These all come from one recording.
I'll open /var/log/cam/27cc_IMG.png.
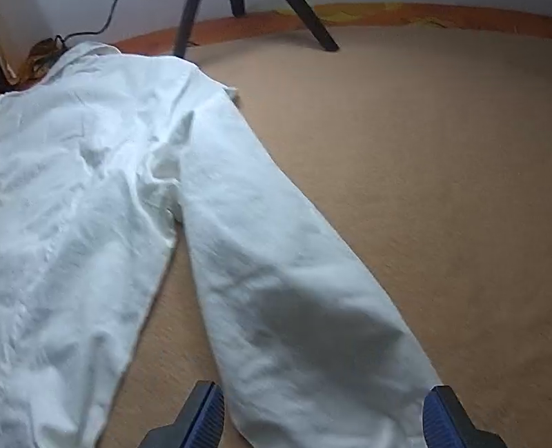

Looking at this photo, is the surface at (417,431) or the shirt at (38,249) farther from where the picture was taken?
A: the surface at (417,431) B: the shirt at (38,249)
B
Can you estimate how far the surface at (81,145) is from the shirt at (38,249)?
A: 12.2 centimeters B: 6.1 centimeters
A
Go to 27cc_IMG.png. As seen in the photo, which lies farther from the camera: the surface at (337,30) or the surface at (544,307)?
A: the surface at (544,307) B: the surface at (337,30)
B
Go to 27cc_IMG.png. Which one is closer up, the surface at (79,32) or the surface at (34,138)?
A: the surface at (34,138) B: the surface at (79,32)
A
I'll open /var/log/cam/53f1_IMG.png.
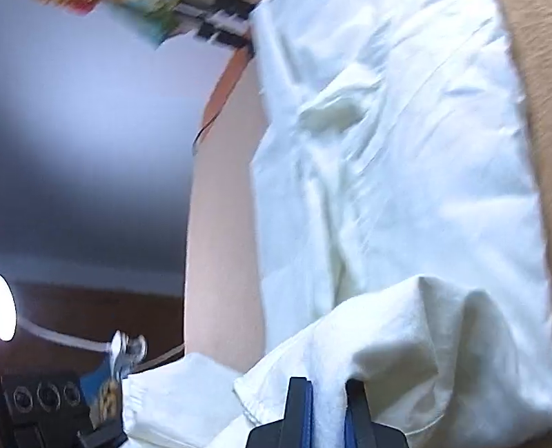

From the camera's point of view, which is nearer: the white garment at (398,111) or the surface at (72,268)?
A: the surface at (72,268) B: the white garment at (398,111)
B
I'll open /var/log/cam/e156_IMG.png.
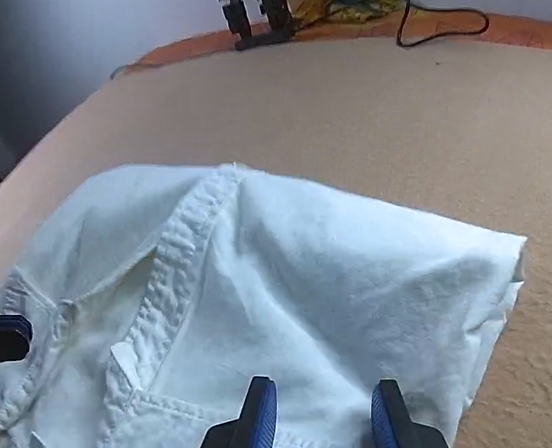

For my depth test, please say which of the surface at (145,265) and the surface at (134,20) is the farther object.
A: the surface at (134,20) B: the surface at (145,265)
A
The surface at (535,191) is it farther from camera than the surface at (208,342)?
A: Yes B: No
A
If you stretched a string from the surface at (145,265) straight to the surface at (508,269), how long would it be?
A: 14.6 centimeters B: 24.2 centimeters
A
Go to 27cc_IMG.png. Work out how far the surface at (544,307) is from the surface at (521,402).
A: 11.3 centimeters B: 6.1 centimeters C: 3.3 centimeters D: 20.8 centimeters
B
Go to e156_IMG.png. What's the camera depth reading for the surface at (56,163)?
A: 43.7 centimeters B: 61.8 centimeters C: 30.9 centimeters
A
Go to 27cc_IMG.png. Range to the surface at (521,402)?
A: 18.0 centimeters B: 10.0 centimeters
A
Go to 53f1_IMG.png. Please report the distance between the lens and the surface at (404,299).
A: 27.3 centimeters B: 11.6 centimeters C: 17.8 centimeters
B
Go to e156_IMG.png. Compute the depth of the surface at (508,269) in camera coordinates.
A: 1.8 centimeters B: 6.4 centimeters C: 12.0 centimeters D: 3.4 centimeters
C
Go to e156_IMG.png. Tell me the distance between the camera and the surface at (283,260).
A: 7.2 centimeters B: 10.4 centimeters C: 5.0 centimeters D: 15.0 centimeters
D
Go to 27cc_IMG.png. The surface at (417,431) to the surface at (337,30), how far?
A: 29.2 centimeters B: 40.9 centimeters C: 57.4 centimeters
B
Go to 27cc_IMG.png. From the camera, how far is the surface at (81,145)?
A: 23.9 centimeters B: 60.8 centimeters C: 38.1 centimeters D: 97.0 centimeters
C
